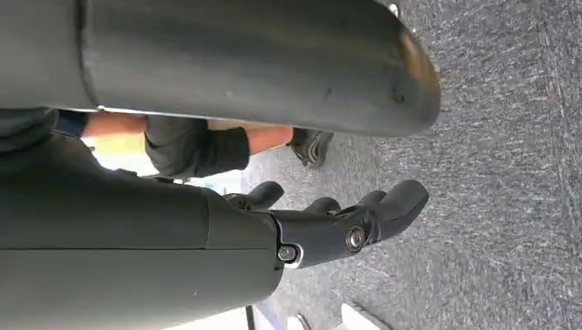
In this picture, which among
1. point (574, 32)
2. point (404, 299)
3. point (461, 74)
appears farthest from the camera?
point (404, 299)

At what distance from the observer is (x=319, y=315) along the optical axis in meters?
1.705

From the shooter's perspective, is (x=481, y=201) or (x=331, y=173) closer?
(x=481, y=201)

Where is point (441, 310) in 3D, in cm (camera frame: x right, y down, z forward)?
(39.5, 38.2, 94.5)

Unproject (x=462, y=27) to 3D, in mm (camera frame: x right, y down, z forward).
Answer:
(364, -292, 754)

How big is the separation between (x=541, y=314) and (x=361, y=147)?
664 millimetres

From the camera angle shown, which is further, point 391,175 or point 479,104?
point 391,175

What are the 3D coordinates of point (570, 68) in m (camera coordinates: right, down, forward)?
(0.461, -0.159, 0.571)

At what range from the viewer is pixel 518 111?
2.188ft

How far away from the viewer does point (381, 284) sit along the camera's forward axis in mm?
1196

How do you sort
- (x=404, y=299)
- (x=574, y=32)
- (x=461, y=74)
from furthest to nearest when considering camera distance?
(x=404, y=299) > (x=461, y=74) > (x=574, y=32)

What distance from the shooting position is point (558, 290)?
2.118ft

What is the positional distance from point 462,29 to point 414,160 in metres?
0.347

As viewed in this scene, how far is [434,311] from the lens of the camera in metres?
0.970

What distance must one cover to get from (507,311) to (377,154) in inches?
21.01

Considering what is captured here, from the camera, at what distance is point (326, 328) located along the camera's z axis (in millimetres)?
1657

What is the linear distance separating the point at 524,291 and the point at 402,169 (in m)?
0.417

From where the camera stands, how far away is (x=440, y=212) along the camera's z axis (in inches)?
35.30

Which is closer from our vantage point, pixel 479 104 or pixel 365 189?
pixel 479 104

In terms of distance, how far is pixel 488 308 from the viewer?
80.3 centimetres

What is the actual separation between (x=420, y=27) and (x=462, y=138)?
0.292 metres

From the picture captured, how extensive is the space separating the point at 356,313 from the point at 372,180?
0.506 meters

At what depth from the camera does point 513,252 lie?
0.723 meters
